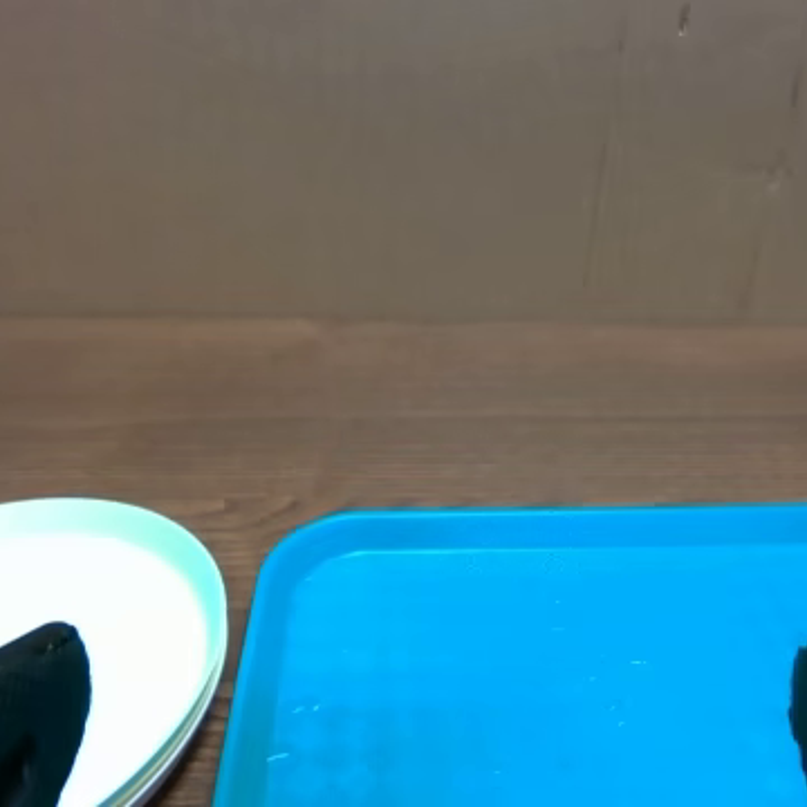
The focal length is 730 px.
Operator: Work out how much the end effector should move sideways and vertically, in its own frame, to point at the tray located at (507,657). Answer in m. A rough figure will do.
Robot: right: 0.03 m, down: 0.16 m
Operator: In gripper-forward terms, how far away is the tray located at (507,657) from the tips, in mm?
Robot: 156 mm
